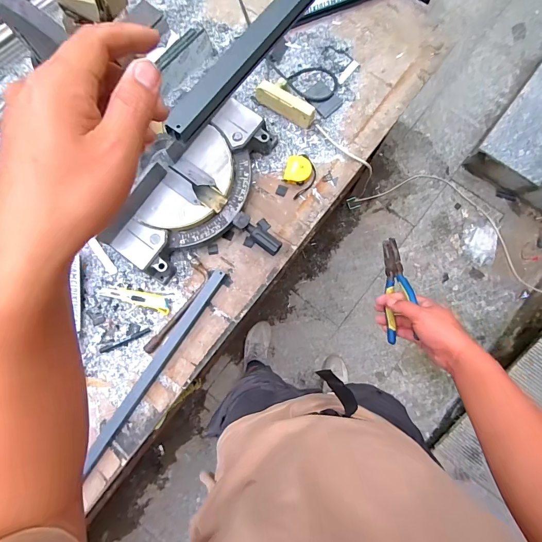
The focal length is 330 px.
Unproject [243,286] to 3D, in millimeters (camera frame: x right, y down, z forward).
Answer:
(-68, 39, 826)

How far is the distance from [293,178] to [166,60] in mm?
460

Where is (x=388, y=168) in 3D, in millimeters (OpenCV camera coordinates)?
(570, -500, 1610)

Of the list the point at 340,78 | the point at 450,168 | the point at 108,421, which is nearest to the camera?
the point at 108,421

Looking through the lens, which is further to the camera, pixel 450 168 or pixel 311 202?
pixel 450 168

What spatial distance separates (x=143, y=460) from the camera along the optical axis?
140.1 centimetres

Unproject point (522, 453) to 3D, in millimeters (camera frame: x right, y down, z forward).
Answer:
(297, 215, 391)

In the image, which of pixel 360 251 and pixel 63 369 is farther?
pixel 360 251

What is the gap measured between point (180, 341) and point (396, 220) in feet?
3.844

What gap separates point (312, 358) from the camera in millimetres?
1469

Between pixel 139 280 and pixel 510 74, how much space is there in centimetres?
208.1

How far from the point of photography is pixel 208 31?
3.061ft

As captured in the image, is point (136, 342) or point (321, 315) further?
point (321, 315)

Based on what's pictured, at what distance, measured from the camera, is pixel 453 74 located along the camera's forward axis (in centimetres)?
168.3

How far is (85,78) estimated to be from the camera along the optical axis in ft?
0.650

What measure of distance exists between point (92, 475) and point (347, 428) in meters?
0.673

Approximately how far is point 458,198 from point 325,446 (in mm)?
1535

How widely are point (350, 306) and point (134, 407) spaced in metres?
0.987

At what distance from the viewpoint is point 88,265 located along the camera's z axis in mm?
855

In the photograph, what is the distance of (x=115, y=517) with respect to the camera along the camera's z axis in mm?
1394

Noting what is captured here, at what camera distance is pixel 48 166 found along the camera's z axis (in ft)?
0.610

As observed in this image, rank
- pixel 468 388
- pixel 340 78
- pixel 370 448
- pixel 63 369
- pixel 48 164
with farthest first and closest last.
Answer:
pixel 340 78 > pixel 468 388 > pixel 370 448 > pixel 63 369 > pixel 48 164

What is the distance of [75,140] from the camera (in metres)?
0.190
